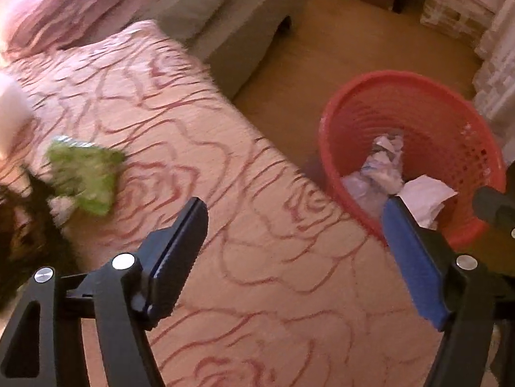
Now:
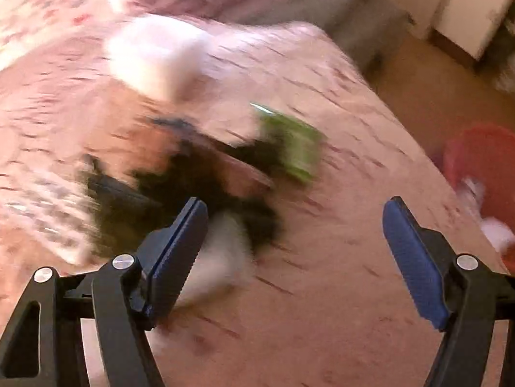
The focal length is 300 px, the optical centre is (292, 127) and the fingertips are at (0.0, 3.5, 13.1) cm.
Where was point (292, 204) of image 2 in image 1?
[100, 241]
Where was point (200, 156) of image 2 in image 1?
out of view
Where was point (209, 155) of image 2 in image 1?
out of view
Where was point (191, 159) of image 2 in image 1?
out of view
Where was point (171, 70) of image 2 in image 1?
out of view
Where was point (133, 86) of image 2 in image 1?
out of view
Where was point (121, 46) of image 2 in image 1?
out of view
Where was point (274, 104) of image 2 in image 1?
[86, 129]
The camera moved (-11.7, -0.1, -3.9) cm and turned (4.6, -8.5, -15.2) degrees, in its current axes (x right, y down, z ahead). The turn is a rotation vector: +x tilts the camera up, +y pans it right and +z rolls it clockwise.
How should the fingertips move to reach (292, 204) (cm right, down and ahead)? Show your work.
In image 1: (100, 241)
Lens distortion: too large to triangulate
Depth ≈ 20.7 cm
Right of the camera = (x - centre x) · depth / focal length = (292 - 292) · 20.7 / 300 = 0.0 cm
Down from the camera = (y - centre y) · depth / focal length = (204 - 127) · 20.7 / 300 = 5.3 cm
From the fingertips = (right, down, depth) - fingertips = (0.0, 5.3, 20.7) - (0.0, 3.5, 13.1) = (0.0, 1.8, 7.6) cm
Between the fingers? no
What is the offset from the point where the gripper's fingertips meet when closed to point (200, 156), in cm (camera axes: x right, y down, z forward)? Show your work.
In image 1: out of view, so can't triangulate
Depth ≈ 15.4 cm
Right of the camera ≈ -4.9 cm
Down from the camera ≈ 1.5 cm
From the fingertips = (right, down, depth) - fingertips = (-4.9, 1.5, 15.4) - (0.0, 3.5, 13.1) = (-4.9, -2.0, 2.3) cm
Between the fingers? no
